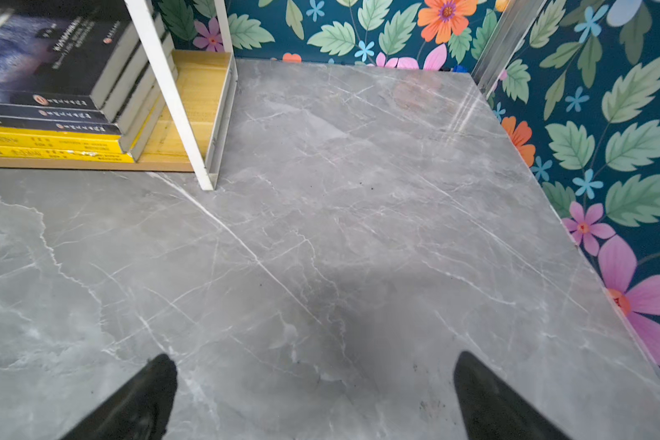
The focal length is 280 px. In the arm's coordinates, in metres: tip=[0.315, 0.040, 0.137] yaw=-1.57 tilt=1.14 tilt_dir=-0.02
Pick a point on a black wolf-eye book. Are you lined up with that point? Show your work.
Black wolf-eye book: at (4, 64)
Spot straight below the gripper: (301, 407)
Offset right in the image ~ -0.234 m
Offset up in the image ~ 0.196 m
Image right, in the arm's axes = (cos(yaw), sin(yaw)) = (cos(-1.57), sin(-1.57)) = (0.001, -1.000)
Image up, in the arm's axes = (-sin(yaw), cos(yaw)) = (1.000, 0.001)
Move = offset right * image right + offset up * image up = -0.234 * (0.001, -1.000) + 0.196 * (1.000, 0.001) = (0.196, 0.234) m
Target = tip + move = (0.315, 0.040) + (0.196, 0.234) = (0.511, 0.274) m
Length of the move = sqrt(0.196**2 + 0.234**2) = 0.305 m
Lined up (within 0.02 m)? 0.305 >= 0.02, so no
